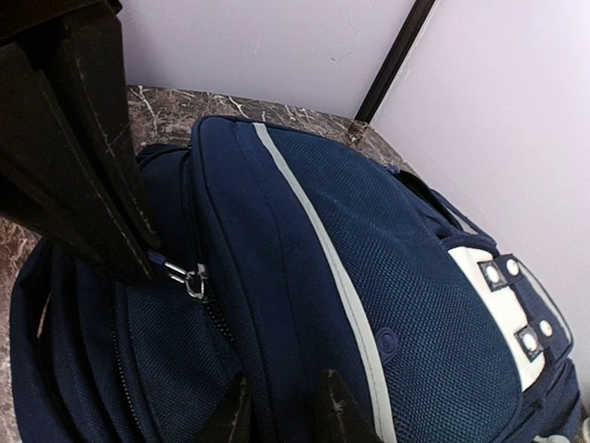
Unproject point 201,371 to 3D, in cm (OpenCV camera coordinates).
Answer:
(-2.9, 5.1, 9.7)

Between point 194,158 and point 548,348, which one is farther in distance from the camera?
point 548,348

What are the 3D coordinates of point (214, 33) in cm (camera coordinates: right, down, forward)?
(-12.9, -33.5, 48.5)

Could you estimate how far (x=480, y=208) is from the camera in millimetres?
513

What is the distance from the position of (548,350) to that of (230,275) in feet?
0.758

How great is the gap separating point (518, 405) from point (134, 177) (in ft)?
0.639

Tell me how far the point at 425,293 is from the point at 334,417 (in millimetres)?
92

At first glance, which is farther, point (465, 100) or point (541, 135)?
point (465, 100)

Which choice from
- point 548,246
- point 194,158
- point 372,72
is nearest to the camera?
point 194,158

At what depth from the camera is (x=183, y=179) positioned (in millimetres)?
149

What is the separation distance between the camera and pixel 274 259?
4.56 inches

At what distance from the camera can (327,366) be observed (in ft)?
0.310

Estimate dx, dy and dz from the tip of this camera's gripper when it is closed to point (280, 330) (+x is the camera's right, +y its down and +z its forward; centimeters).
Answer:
(-0.2, -1.7, 0.5)

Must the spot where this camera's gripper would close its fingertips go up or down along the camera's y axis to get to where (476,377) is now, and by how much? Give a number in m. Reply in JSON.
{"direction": "down", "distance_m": 0.019}

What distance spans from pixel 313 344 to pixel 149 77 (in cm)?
55.7

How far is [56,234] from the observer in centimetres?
8.1

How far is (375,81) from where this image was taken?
70.4 cm

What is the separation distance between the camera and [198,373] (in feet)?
0.315

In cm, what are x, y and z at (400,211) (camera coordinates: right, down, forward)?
(6.7, -0.6, 17.8)

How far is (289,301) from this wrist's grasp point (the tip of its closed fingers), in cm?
2.8

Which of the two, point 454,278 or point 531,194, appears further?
point 531,194

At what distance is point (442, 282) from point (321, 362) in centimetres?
8.7

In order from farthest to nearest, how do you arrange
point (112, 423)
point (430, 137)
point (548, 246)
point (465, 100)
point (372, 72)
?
point (372, 72) > point (430, 137) > point (465, 100) > point (548, 246) > point (112, 423)

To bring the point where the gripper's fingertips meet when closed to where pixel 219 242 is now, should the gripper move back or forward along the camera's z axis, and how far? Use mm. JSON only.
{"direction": "forward", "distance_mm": 19}

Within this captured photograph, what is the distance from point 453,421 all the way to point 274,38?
0.624 m

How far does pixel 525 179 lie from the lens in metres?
0.434

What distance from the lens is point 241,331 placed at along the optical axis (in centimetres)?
9.6
